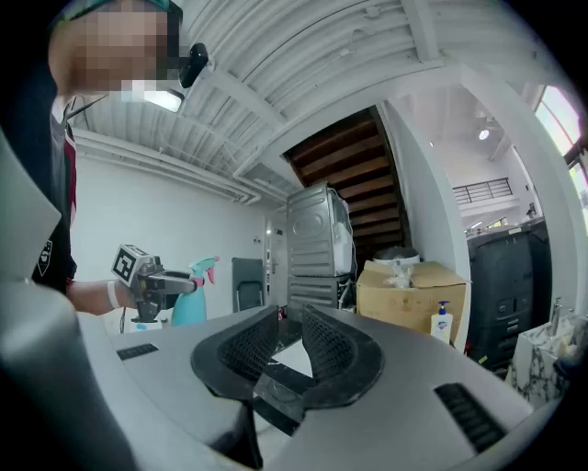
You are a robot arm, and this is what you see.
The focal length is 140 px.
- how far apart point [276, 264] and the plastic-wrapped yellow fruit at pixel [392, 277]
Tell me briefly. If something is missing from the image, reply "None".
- None
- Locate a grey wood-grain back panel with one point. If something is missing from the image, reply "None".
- None
